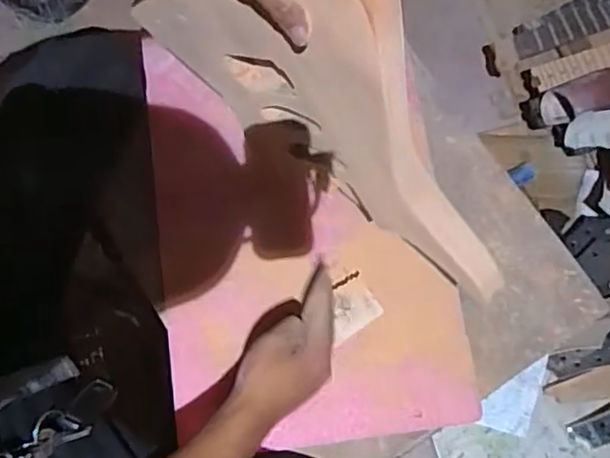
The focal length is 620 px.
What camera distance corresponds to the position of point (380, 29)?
1.225ft

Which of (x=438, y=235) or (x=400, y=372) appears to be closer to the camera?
(x=438, y=235)

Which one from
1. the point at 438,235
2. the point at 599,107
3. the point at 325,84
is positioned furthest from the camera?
the point at 599,107

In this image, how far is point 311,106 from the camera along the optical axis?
0.503m

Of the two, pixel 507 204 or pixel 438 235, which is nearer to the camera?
pixel 438 235

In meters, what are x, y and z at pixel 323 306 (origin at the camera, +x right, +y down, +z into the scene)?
(0.018, 0.076, 0.606)

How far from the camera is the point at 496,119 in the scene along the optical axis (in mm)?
1271

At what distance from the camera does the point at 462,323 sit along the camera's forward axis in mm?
715

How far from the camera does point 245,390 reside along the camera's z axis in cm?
53.5

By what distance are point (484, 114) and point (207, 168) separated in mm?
756

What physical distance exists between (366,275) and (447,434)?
498mm

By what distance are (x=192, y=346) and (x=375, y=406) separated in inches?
8.48

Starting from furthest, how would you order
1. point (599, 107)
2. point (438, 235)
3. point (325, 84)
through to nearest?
point (599, 107), point (438, 235), point (325, 84)

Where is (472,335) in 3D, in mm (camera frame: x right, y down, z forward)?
(193, 123, 716)

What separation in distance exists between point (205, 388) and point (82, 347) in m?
0.138

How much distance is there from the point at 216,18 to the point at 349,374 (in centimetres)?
40.8

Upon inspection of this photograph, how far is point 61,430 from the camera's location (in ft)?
1.657

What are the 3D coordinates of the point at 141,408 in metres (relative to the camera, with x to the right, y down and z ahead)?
(-0.245, 0.269, 0.913)

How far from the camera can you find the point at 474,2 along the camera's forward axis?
133.4cm

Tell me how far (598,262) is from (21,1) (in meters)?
1.192

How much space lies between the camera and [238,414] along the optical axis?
522 mm

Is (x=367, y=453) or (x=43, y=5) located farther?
(x=43, y=5)

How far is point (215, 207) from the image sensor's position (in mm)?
691
